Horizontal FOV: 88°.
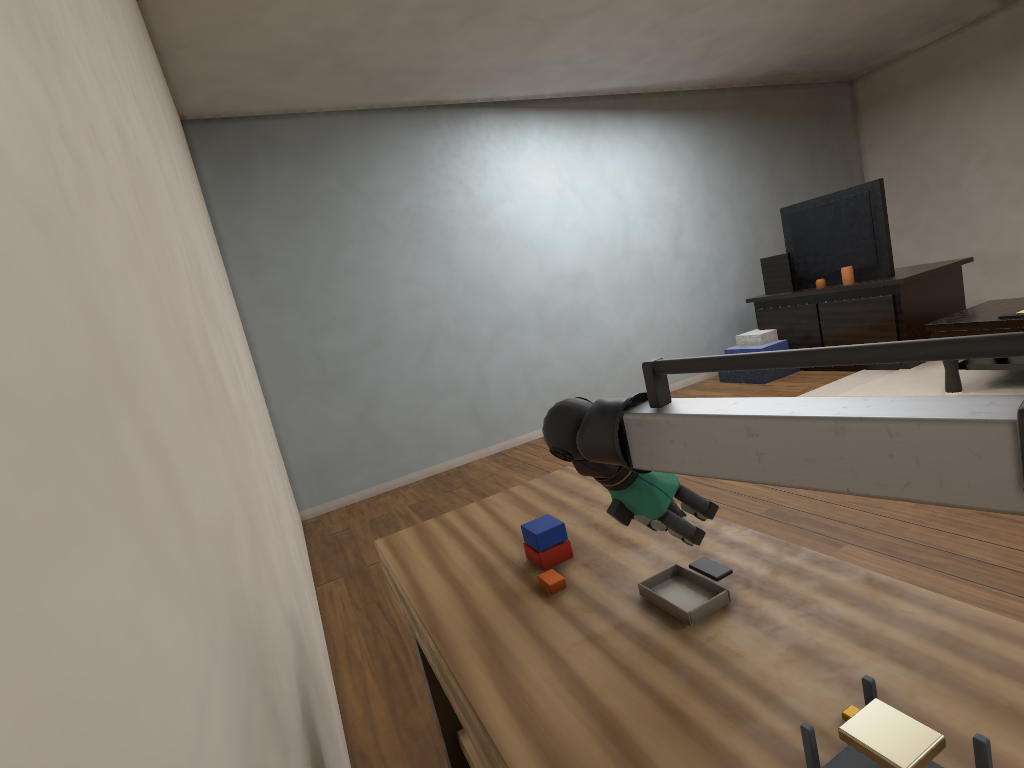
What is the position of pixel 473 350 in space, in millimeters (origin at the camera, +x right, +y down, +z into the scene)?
(-332, -289, 4566)

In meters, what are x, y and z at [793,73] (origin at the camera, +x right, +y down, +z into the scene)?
(3.025, -3.337, 5.691)

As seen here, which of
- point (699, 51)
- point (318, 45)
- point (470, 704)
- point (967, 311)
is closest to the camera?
point (470, 704)

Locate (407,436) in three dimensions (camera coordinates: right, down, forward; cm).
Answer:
(-85.9, 43.2, 435.3)

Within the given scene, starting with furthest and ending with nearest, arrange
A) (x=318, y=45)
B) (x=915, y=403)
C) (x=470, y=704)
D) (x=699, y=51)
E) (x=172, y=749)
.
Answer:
(x=699, y=51) > (x=318, y=45) > (x=470, y=704) > (x=915, y=403) > (x=172, y=749)

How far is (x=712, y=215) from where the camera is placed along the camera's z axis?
5.63 metres

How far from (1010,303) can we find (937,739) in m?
4.44

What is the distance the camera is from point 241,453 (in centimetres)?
112.0

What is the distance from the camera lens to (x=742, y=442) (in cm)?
43.1

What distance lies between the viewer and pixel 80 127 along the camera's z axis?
0.52m

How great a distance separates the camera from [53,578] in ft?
0.72

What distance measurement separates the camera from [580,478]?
1.23 metres

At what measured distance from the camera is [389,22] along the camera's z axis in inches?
120.15

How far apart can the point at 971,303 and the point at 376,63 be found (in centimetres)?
671.5

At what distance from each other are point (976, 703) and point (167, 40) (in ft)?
12.43

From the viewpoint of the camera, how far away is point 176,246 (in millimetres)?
1055

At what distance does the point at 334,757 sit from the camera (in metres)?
1.17

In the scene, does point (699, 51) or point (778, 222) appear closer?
point (699, 51)

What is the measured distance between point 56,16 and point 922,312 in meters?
5.32

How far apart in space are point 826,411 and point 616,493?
0.31 m

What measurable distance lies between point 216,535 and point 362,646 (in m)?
1.88

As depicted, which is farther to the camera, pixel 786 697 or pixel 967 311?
pixel 967 311

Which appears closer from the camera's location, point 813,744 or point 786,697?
point 813,744
